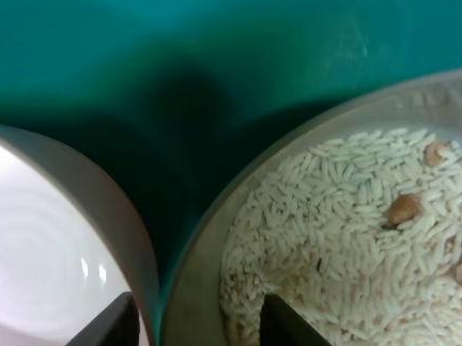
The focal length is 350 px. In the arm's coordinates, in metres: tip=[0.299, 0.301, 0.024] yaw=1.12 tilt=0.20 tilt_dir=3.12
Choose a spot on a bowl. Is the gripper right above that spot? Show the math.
Bowl: pixel (4, 245)
Where the gripper would land: (202, 281)
Error right in the image ≈ -0.070 m
Error up in the image ≈ 0.007 m
Image right, in the arm's axes = (cos(yaw), sin(yaw)) = (cos(1.12), sin(1.12)) = (0.436, 0.900)
Image up, in the arm's axes = (-sin(yaw), cos(yaw)) = (-0.900, 0.436)
Move = error right × image right + error up × image up = -0.070 × (0.436, 0.900) + 0.007 × (-0.900, 0.436) = (-0.037, -0.060) m
New position = tip + move = (0.299, 0.301) + (-0.037, -0.060) = (0.262, 0.241) m
Distance to move = √((-0.037)² + (-0.060)²) = 0.070 m
Lined up (within 0.02 m)? 0.070 ≥ 0.02, so no
